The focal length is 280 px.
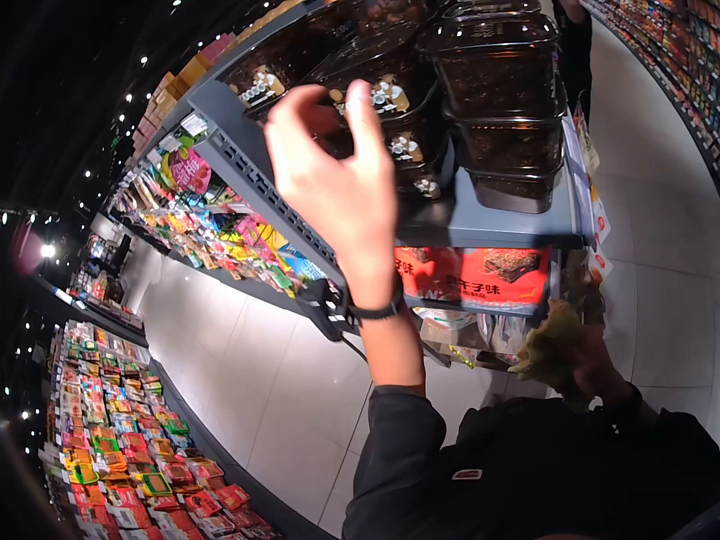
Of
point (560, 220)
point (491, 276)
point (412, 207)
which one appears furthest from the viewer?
point (491, 276)

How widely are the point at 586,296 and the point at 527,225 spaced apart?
18.74 inches

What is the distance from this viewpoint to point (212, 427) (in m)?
2.115

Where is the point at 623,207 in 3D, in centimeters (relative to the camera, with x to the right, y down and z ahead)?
(217.4, -50.9, 147.0)

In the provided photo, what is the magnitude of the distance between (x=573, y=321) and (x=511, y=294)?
210 mm

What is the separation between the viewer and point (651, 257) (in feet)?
3.807

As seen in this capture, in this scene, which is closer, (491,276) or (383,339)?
(383,339)

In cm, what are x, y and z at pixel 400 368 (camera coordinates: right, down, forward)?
(4.8, 12.4, 32.8)

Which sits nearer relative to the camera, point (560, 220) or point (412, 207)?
point (560, 220)

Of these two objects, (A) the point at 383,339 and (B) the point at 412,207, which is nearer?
(A) the point at 383,339

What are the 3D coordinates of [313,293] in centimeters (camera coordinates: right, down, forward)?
(-4.3, 2.2, 25.2)

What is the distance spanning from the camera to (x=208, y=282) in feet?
11.160

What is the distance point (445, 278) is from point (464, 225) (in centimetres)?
22.1

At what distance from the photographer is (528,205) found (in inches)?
10.57

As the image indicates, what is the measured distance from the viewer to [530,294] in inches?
17.44

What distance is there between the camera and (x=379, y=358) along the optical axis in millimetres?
325

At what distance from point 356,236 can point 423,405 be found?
0.243 meters

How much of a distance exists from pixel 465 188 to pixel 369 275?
0.197m

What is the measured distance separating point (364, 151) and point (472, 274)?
1.172ft

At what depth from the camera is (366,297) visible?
24.6 centimetres

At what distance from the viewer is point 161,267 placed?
4.844 m

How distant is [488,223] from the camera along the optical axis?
0.291m

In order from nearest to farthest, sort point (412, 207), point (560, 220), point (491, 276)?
1. point (560, 220)
2. point (412, 207)
3. point (491, 276)
